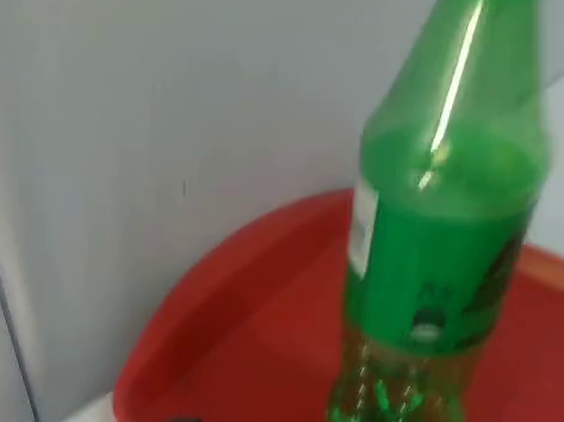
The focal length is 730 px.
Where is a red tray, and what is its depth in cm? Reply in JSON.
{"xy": [237, 351], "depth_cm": 40.1}
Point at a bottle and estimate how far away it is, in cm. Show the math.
Location: (454, 146)
Endpoints: (353, 215), (523, 237)
Apparent span = sqrt((523 - 353)^2 + (237 - 215)^2) = 171 px
True span: about 5.5 cm
Depth = focal length * true span / apparent span = 730 * 5.5 / 171 = 23.5 cm
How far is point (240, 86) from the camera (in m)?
0.380
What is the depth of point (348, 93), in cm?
45.0
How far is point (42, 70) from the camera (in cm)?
29.5
